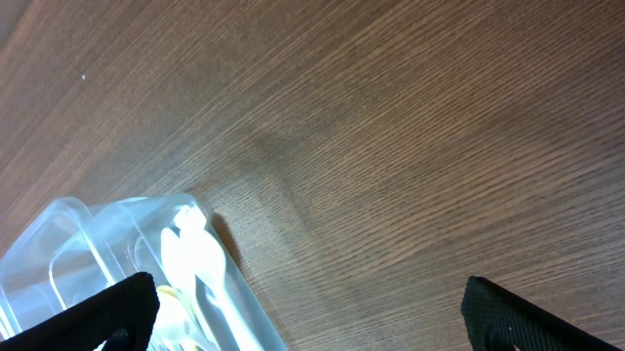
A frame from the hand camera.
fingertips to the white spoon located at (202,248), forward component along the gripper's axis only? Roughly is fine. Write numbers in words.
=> One hundred forty-two millimetres.
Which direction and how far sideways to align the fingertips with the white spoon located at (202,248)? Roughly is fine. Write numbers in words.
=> Left by ninety millimetres.
